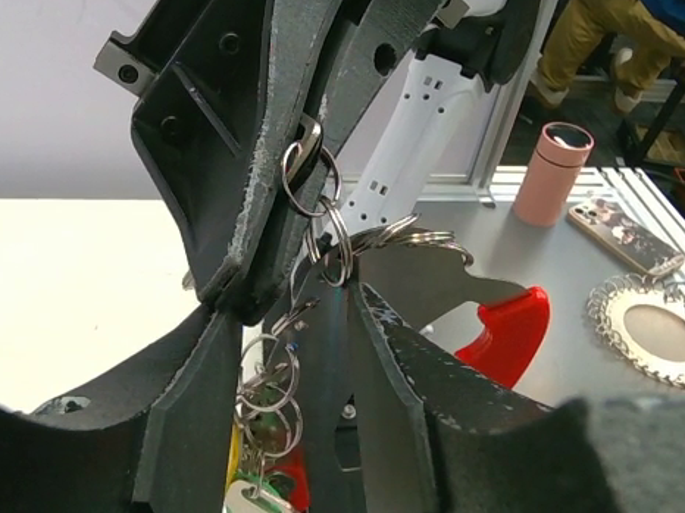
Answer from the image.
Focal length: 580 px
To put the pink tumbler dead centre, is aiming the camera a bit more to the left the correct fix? no
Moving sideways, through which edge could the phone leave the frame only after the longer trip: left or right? left
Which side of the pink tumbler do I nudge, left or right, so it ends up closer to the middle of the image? right
